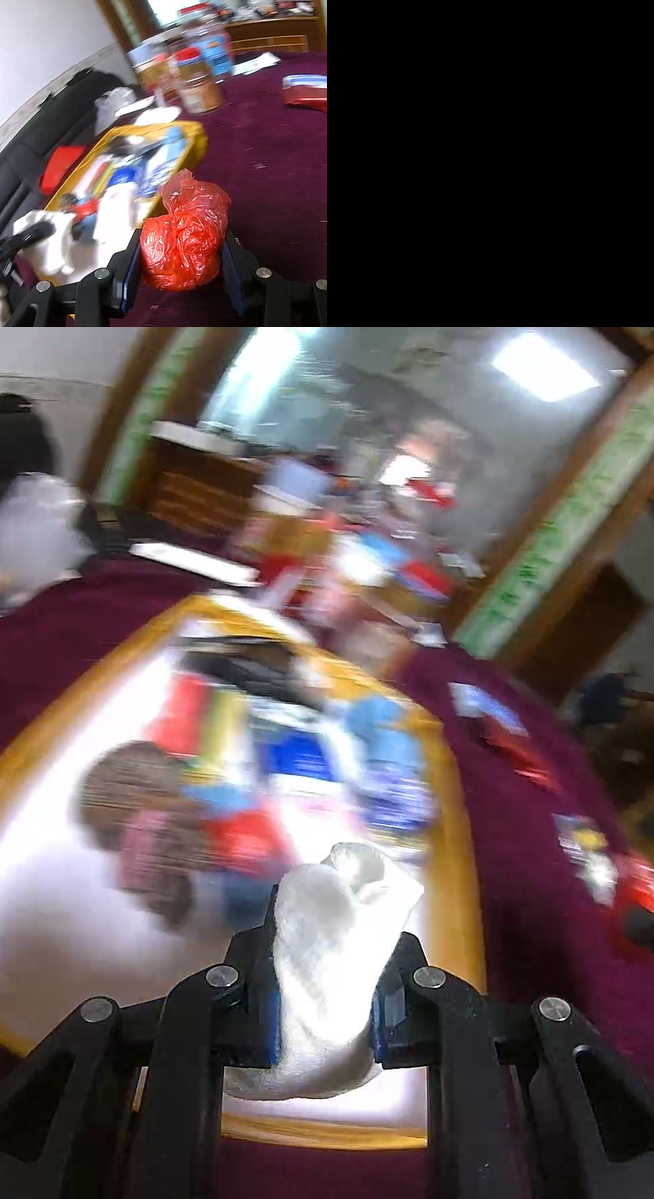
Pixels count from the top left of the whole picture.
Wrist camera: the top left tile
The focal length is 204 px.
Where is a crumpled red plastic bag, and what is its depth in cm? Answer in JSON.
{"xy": [187, 239], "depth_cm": 9.9}
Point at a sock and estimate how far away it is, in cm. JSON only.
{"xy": [51, 249], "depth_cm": 20.4}
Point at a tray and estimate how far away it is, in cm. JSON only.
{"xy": [200, 136], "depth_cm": 30.4}
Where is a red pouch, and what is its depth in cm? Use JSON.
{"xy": [323, 96], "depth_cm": 28.2}
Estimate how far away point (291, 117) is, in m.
0.308
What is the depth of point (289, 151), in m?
0.261
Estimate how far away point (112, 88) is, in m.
1.364
